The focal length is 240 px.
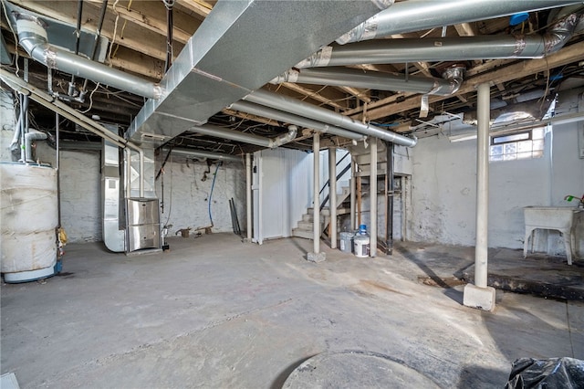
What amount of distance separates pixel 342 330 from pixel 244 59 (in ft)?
6.54

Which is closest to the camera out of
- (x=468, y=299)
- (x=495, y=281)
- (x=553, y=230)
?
(x=468, y=299)

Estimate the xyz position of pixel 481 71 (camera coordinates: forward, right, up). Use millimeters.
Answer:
(2277, 1784, 1156)

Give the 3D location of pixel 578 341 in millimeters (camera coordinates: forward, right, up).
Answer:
(1692, 2009, -1032)

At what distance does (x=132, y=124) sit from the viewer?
317 cm

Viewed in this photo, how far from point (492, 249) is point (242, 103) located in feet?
15.6

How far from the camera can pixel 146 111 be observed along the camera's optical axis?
248 centimetres

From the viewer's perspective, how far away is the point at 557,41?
163cm

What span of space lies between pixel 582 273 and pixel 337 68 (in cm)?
376

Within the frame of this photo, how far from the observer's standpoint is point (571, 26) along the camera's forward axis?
1.58 meters

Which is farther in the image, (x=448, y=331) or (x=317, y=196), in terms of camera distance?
(x=317, y=196)

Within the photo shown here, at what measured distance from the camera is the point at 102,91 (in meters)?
2.78

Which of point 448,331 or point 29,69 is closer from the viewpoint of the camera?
point 448,331

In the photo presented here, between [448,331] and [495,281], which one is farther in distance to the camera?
[495,281]

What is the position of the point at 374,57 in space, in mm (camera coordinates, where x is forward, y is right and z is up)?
(1651, 564, 932)

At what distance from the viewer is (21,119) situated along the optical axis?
271 centimetres

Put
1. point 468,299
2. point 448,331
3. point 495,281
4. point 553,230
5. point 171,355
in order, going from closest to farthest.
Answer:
point 171,355 < point 448,331 < point 468,299 < point 495,281 < point 553,230

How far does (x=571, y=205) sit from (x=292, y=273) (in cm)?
427

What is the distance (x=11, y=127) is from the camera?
281 centimetres

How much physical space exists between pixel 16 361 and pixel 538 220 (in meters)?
5.72

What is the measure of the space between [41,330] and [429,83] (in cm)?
381

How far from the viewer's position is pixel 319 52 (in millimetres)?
1608

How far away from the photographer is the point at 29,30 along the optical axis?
1659 millimetres
